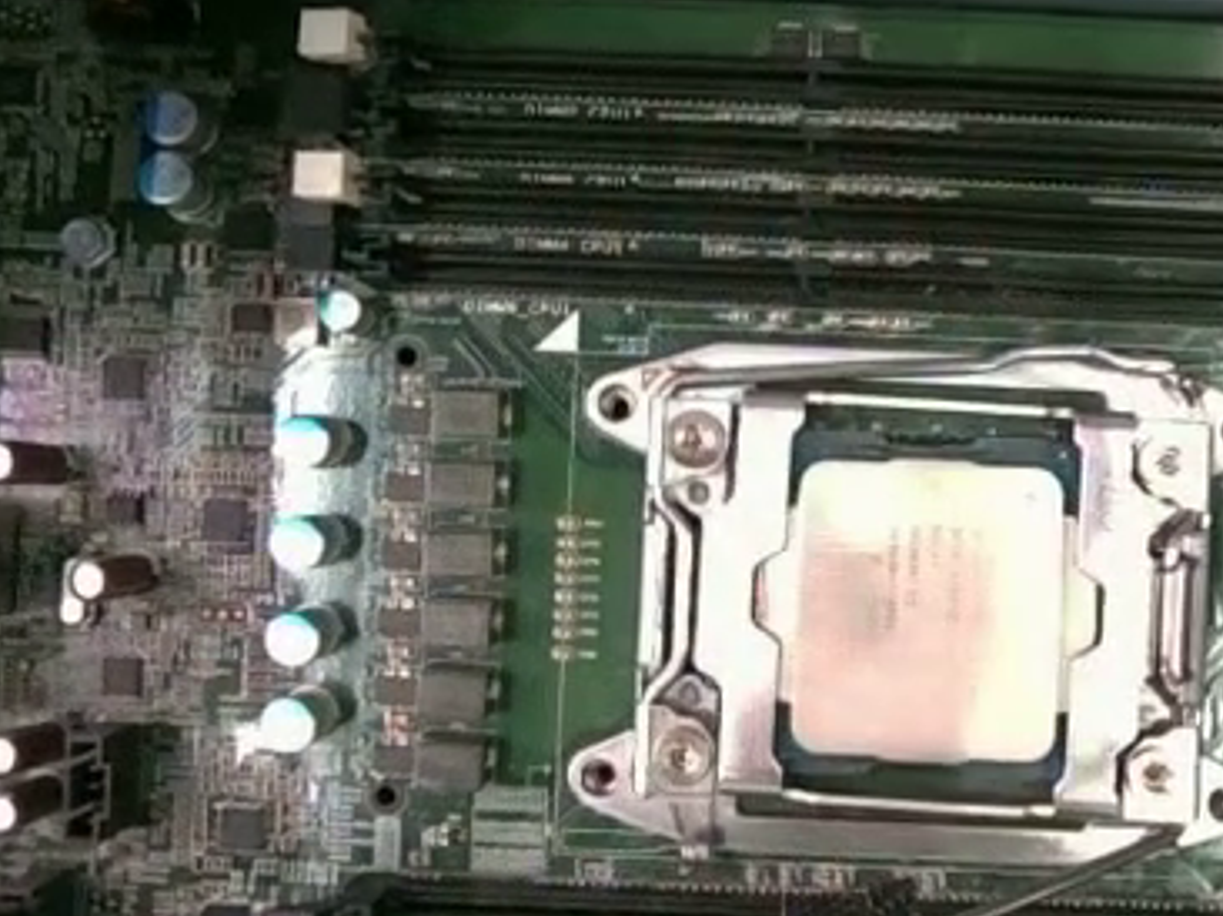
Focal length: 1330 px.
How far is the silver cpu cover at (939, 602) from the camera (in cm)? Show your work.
True span ≈ 8.2 cm
Opposite edges: (642, 592), (1203, 612)
Span in pixels = √((1203 − 642)² + (612 − 592)²) = 561 px
Depth = focal length × true span ÷ span in pixels = 1330 × 8.2 ÷ 561 = 19.4 cm
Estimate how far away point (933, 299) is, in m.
0.199
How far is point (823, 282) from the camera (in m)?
0.199
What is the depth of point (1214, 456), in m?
0.200
